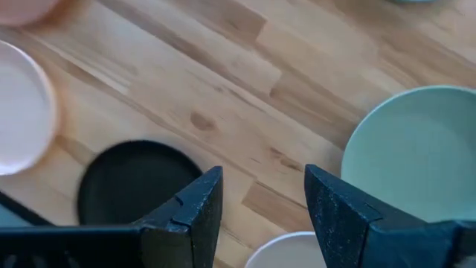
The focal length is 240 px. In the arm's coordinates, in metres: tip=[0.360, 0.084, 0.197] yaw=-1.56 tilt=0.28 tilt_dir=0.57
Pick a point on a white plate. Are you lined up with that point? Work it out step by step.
White plate: at (28, 108)
Where the gripper would land: (275, 129)
Offset right in the picture ≈ -0.348 m
Offset up in the picture ≈ 0.026 m
Picture right, in the arm's axes = (cos(yaw), sin(yaw)) = (cos(-1.56), sin(-1.56)) = (0.011, -1.000)
Picture up, in the arm's axes = (-sin(yaw), cos(yaw)) = (1.000, 0.011)
Move = offset right × picture right + offset up × picture up = -0.348 × (0.011, -1.000) + 0.026 × (1.000, 0.011) = (0.022, 0.348) m
Goal = tip + move = (0.360, 0.084) + (0.022, 0.348) = (0.382, 0.432) m
Distance to move = √(0.022² + 0.348²) = 0.349 m
Lined up (within 0.02 m)? 0.349 ≥ 0.02, so no
